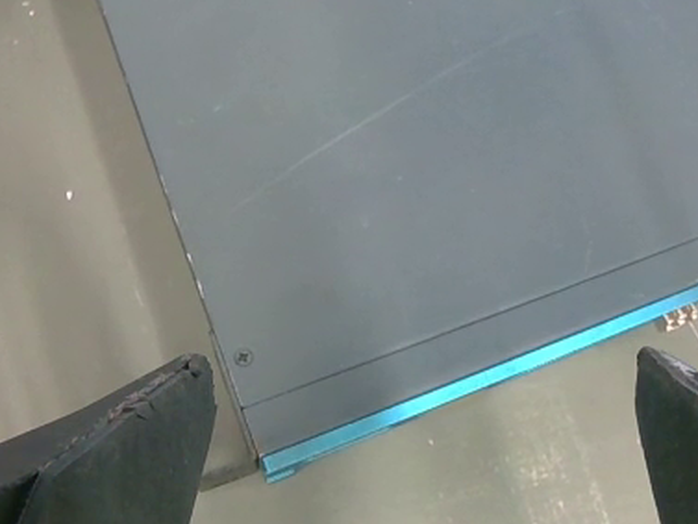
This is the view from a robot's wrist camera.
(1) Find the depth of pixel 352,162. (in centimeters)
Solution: 25 cm
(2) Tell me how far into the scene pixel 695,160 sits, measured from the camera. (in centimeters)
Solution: 27 cm
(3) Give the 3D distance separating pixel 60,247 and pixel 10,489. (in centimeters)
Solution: 20 cm
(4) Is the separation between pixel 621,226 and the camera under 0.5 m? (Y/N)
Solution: Y
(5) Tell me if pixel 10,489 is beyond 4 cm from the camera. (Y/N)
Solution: Y
